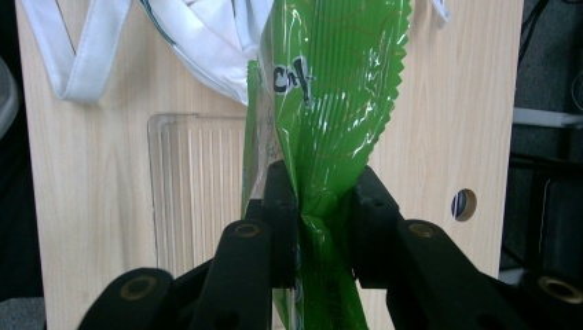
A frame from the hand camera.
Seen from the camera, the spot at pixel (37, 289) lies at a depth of 35 centimeters.
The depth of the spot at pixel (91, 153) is 28 centimeters.
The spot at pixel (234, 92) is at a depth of 24 centimeters.
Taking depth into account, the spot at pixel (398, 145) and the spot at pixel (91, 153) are 35 centimeters apart.
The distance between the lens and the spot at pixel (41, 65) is 26 centimeters.
